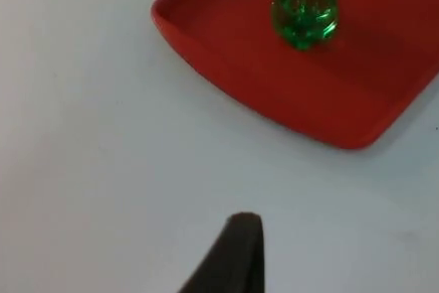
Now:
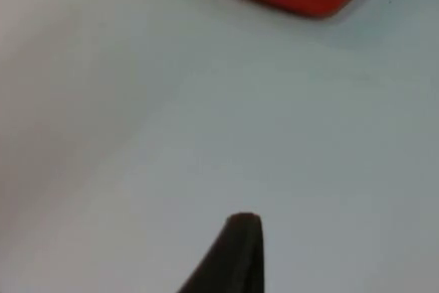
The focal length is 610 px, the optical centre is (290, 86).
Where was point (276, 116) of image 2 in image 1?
[303, 292]
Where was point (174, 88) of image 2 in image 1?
[184, 246]
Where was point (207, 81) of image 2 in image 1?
hidden
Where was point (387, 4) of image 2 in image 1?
[432, 131]
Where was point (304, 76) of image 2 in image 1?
[336, 233]
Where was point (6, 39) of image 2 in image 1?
out of view
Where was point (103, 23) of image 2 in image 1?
[107, 152]
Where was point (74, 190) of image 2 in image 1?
out of view
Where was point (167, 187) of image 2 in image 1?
out of view
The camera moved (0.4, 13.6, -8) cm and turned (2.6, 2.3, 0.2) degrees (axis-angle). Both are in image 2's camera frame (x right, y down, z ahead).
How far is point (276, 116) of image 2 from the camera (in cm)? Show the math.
In image 1: (303, 292)
Lens distortion: small
With the camera's turn undone = (303, 292) rotated by (-2.6, -2.3, -0.2) degrees = (279, 323)
Disparity in y = 323 - 116 = 207 px
Pixels from centre = 323 - 86 = 237 px
Depth = (focal length · move down - pixels from centre · move ahead) / disparity = (610 · 13.6 - 237 · (-8)) / 207 = (8296 - (-1896)) / 207 = 10192 / 207 = 49.2 cm
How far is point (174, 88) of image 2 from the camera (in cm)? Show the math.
In image 1: (184, 246)
Lens distortion: small
With the camera's turn undone = (184, 246) rotated by (-2.6, -2.3, -0.2) degrees = (158, 278)
Disparity in y = 278 - 88 = 190 px
Pixels from centre = 278 - 86 = 192 px
Depth = (focal length · move down - pixels from centre · move ahead) / disparity = (610 · 13.6 - 192 · (-8)) / 190 = (8296 - (-1536)) / 190 = 9832 / 190 = 51.7 cm
